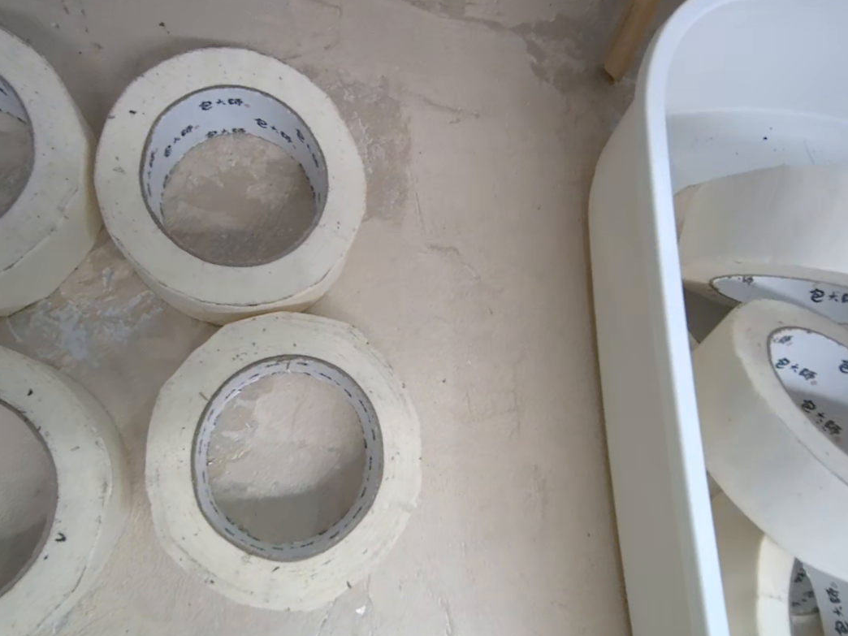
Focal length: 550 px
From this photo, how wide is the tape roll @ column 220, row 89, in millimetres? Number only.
114

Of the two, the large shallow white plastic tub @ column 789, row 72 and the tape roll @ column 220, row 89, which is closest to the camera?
tape roll

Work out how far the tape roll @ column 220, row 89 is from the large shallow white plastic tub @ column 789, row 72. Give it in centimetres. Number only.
30.3

